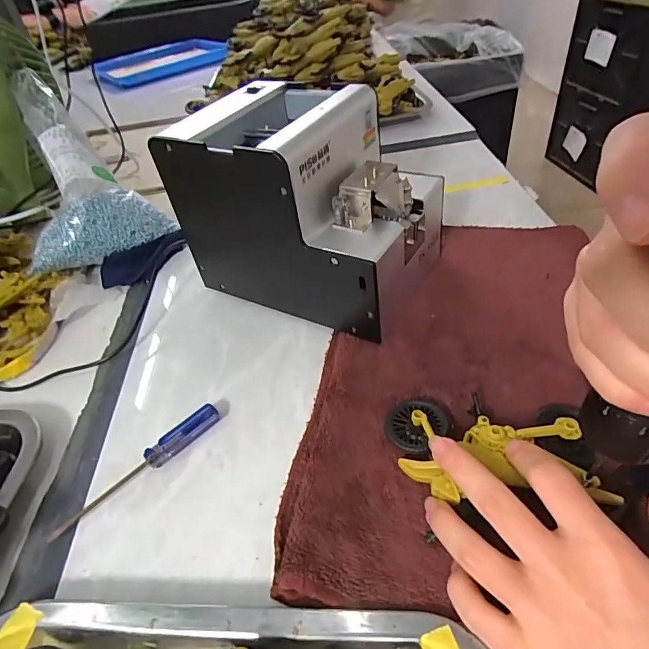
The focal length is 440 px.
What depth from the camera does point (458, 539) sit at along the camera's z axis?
0.654 ft

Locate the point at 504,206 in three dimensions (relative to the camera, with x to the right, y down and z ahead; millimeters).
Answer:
(187, -123, 456)

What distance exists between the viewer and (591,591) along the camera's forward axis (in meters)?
0.171

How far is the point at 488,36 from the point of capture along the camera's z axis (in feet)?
4.266

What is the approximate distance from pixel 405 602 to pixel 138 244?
39.7cm

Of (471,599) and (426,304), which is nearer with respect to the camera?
(471,599)

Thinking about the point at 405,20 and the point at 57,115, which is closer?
the point at 57,115

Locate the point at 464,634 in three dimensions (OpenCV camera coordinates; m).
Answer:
(0.061, 0.136, 0.192)

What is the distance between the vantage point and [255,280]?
0.371m

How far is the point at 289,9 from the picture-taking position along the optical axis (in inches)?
31.27

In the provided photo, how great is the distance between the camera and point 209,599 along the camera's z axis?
0.228 metres

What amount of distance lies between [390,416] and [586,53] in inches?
79.49

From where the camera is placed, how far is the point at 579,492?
7.45 inches

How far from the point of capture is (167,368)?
35.9 centimetres

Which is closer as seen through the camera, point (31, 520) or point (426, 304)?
point (31, 520)

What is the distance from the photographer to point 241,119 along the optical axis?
0.331 metres

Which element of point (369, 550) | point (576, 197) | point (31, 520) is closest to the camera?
point (369, 550)

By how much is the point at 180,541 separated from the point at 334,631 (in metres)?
0.104

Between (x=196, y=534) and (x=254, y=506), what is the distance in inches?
1.41

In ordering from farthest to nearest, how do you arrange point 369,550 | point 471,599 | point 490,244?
point 490,244 → point 369,550 → point 471,599

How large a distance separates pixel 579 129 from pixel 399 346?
6.545ft

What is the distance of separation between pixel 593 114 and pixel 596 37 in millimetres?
283

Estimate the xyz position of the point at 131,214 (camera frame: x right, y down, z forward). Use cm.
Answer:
(-19.5, -11.1, 44.2)
